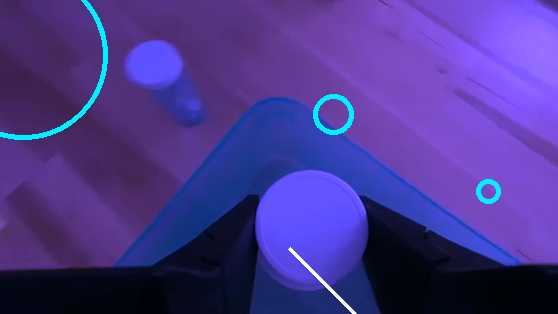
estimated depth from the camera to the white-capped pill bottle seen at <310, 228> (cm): 8.9
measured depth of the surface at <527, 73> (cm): 21.3
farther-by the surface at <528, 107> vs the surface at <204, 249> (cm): 14.1
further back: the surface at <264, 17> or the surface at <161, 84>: surface at <264, 17>
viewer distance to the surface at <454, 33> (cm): 22.4
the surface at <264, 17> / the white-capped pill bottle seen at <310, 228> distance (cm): 20.1
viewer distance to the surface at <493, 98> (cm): 20.8
